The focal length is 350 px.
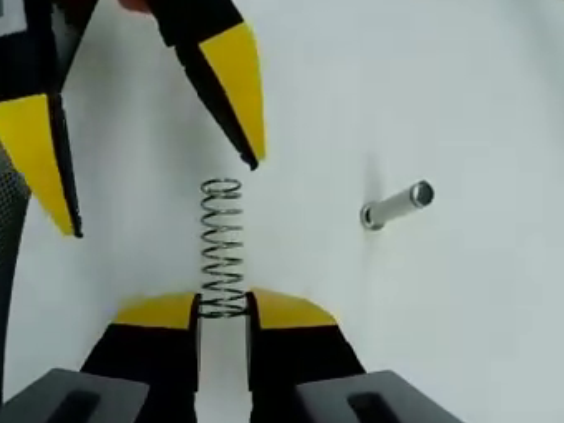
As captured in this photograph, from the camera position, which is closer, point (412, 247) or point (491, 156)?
point (412, 247)

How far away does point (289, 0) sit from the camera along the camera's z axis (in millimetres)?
235

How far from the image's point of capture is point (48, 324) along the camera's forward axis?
0.162 metres

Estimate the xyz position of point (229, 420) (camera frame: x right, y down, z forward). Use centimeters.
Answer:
(-2.2, 11.9, 17.2)

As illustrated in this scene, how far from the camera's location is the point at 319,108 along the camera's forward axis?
21.9 cm

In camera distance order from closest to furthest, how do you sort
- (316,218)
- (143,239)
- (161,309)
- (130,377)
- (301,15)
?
(130,377)
(161,309)
(143,239)
(316,218)
(301,15)

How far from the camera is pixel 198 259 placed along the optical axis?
0.187 metres

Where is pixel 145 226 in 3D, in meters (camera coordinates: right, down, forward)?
(-0.075, 0.010, 0.185)

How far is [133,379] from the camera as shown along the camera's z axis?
0.213ft

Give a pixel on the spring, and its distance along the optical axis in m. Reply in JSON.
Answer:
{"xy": [224, 238], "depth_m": 0.192}

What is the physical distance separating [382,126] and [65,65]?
0.738ft

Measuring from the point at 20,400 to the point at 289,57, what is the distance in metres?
0.234

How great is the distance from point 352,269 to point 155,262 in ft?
0.364

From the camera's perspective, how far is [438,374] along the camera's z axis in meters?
0.199

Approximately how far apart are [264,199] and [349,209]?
51 millimetres

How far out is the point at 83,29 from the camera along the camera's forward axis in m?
0.205

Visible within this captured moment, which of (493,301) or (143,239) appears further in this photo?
(493,301)

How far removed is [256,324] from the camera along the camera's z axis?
0.094m
